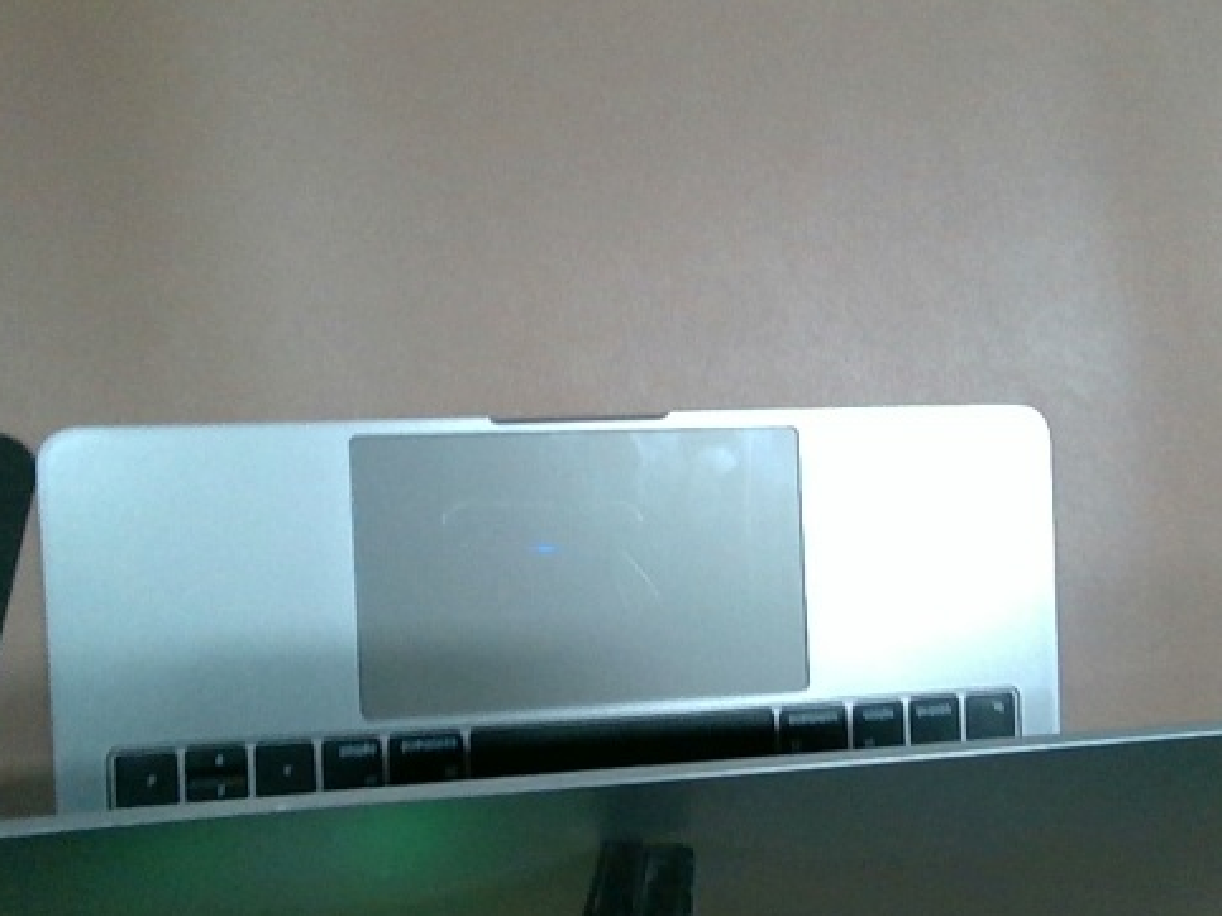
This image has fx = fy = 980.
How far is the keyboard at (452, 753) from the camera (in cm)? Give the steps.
Physical size: about 27.4 cm
Endpoints: (110, 778), (1019, 712)
Apparent size = sqrt((1019 - 110)^2 + (778 - 712)^2) = 911 px
Distance = focal length * physical size / apparent size = 980 * 27.4 / 911 = 29.5 cm
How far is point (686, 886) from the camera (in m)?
0.15
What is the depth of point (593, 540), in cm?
29.8
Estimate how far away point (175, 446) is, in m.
0.28
